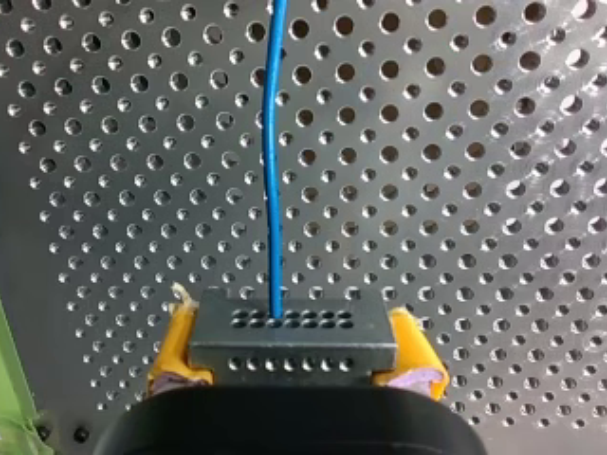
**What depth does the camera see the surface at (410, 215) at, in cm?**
29.4 cm

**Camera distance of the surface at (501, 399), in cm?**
33.7 cm

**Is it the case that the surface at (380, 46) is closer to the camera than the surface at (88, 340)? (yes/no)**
yes

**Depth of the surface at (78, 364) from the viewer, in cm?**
36.3 cm

